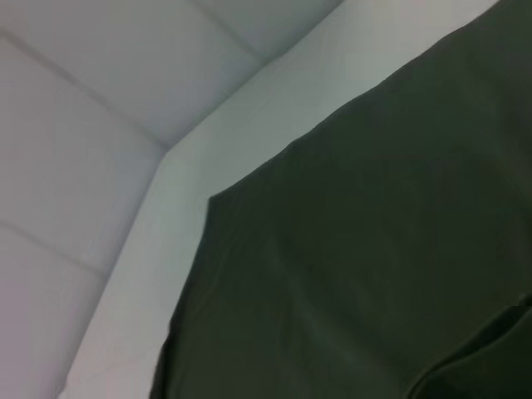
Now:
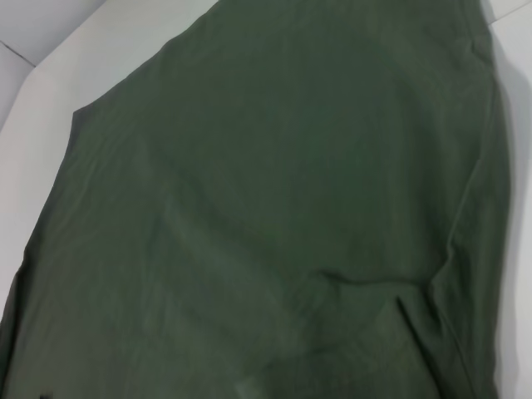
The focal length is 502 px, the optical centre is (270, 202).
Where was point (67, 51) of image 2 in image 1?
[199, 139]
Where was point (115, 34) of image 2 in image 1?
[242, 127]
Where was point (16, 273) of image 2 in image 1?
[163, 345]
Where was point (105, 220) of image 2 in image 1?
[241, 305]
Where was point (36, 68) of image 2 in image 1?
[171, 152]
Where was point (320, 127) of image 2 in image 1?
[443, 241]
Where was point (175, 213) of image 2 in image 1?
[306, 307]
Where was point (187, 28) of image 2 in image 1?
[310, 129]
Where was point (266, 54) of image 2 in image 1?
[386, 163]
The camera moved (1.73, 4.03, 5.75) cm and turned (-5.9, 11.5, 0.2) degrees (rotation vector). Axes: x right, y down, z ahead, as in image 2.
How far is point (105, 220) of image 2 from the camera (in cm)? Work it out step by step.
In image 1: (241, 305)
Lens distortion: small
Without the rotation = (241, 305) rotated by (5.9, -11.5, -0.2) degrees = (139, 255)
Parallax in y = 255 - 220 = 35 px
Pixels from centre = 255 - 202 = 53 px
Depth = (focal length * move down - pixels from centre * move ahead) / parallax = (502 * 4.03 - 53 * 5.75) / 35 = (2023.06 - 304.75) / 35 = 1718.31 / 35 = 49.1 cm
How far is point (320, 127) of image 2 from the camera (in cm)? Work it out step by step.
In image 1: (443, 241)
Lens distortion: small
Without the rotation = (443, 241) rotated by (5.9, -11.5, -0.2) degrees = (336, 188)
Parallax in y = 188 - 127 = 61 px
Pixels from centre = 188 - 202 = -14 px
Depth = (focal length * move down - pixels from centre * move ahead) / parallax = (502 * 4.03 - (-14) * 5.75) / 61 = (2023.06 - (-80.5)) / 61 = 2103.56 / 61 = 34.5 cm
